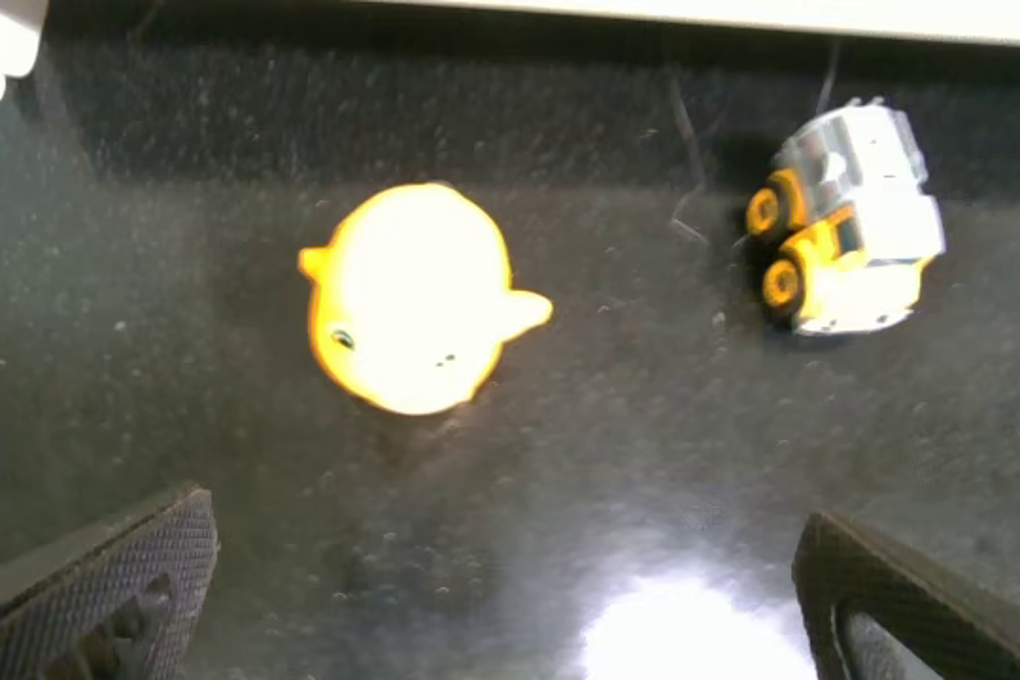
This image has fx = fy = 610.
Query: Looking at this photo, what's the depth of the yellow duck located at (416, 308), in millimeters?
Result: 179 mm
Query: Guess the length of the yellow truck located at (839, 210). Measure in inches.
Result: 4.3 in
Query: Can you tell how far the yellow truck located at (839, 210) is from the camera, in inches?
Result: 11.1 in
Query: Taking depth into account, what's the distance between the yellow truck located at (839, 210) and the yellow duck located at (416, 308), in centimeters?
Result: 22.0 cm
